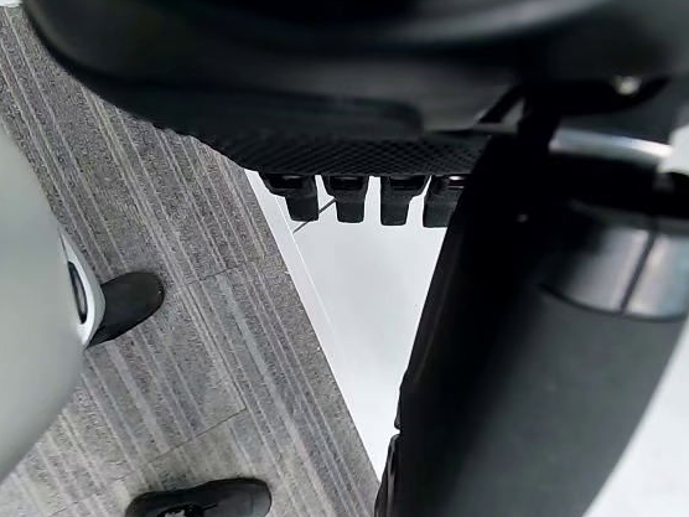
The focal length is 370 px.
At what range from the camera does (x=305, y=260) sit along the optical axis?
21.56 inches

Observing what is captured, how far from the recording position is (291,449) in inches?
23.80

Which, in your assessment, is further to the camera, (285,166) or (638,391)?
(285,166)

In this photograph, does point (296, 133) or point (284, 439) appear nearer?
point (296, 133)

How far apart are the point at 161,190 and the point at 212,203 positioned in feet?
0.236

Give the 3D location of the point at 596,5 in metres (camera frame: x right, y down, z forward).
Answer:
(0.027, -0.027, 0.039)

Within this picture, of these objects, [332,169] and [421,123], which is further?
[332,169]

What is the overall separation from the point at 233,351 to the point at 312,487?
27.0 centimetres

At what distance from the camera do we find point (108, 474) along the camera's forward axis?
51.8 cm

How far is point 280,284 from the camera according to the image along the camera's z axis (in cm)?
63.4

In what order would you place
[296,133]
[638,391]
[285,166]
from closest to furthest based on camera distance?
[638,391] < [296,133] < [285,166]

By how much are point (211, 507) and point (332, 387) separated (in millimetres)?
244

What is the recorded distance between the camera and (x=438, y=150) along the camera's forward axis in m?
0.078

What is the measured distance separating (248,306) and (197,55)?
1.935 ft

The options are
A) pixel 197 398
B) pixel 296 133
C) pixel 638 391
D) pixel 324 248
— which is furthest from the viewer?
pixel 197 398

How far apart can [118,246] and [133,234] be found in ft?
0.082

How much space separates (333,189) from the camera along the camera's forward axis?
0.429ft

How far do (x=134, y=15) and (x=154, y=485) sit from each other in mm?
653

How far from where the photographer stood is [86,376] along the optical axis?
0.526 m

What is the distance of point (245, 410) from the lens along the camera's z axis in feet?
1.928

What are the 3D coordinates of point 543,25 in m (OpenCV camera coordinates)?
(0.022, -0.026, 0.041)

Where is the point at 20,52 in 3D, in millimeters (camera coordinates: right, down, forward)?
(-444, -281, 551)

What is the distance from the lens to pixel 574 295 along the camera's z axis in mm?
38
